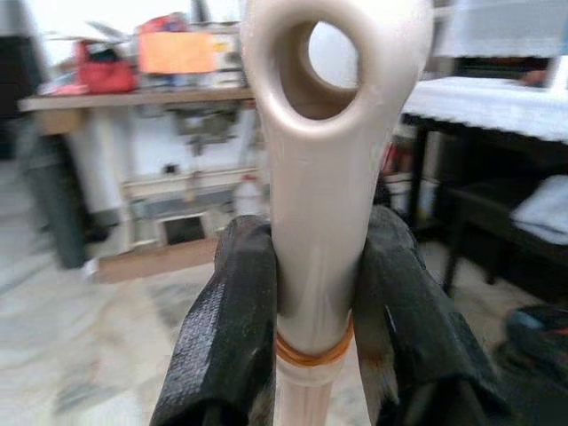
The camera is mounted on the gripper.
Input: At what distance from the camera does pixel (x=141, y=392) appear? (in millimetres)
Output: roughly 967 mm
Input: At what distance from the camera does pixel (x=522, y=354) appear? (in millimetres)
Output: roughly 836 mm
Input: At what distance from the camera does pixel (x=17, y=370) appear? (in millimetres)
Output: roughly 1028 mm
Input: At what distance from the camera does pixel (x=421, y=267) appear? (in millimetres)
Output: roughly 72 mm
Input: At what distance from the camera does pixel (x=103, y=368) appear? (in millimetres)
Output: roughly 1032 mm
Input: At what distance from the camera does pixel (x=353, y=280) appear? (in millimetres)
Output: roughly 83 mm
